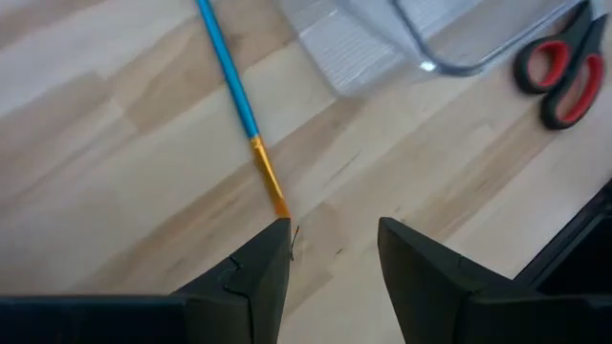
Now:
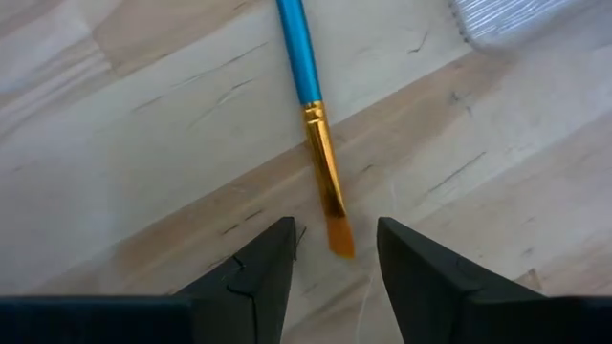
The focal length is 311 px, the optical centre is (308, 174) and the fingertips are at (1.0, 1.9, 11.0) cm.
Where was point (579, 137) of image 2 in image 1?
[410, 137]
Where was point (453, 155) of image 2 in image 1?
[342, 155]
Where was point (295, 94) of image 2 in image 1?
[244, 132]
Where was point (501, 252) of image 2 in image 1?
[382, 210]
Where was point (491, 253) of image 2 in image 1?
[376, 211]
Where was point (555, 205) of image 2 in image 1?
[407, 178]
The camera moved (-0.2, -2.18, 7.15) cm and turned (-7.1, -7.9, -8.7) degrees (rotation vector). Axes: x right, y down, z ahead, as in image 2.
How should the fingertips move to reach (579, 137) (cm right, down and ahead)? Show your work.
Match in image 1: (410, 137)
Lens distortion: small
Without the rotation = (410, 137) rotated by (7.1, 7.9, 8.7) degrees = (471, 115)
Shift in x = 471 - 579 = -108 px
Pixels from centre = 471 - 308 = 163 px
Depth = (focal length * move right - pixels from centre * move ahead) / shift = (311 * (-0.2) - 163 * 7.15) / (-108) = (-62.2 - 1165.45) / (-108) = -1227.65 / (-108) = 11.4 cm
Right of the camera = (x - centre x) * depth / focal length = (579 - 308) * 11.4 / 311 = 9.9 cm
Down from the camera = (y - centre y) * depth / focal length = (137 - 174) * 11.4 / 311 = -1.4 cm
Offset = (right, down, depth) - fingertips = (9.9, -1.4, 11.4) - (1.0, 1.9, 11.0) = (8.9, -3.3, 0.4) cm
Between the fingers? no
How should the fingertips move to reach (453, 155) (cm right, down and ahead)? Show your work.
Match in image 1: (342, 155)
Lens distortion: small
Without the rotation = (342, 155) rotated by (7.1, 7.9, 8.7) degrees = (393, 124)
Shift in x = 393 - 453 = -60 px
Pixels from centre = 393 - 308 = 85 px
Depth = (focal length * move right - pixels from centre * move ahead) / shift = (311 * (-0.2) - 85 * 7.15) / (-60) = (-62.2 - 607.75) / (-60) = -669.95 / (-60) = 11.2 cm
Right of the camera = (x - centre x) * depth / focal length = (453 - 308) * 11.2 / 311 = 5.2 cm
Down from the camera = (y - centre y) * depth / focal length = (155 - 174) * 11.2 / 311 = -0.7 cm
Offset = (right, down, depth) - fingertips = (5.2, -0.7, 11.2) - (1.0, 1.9, 11.0) = (4.2, -2.6, 0.2) cm
Between the fingers? no
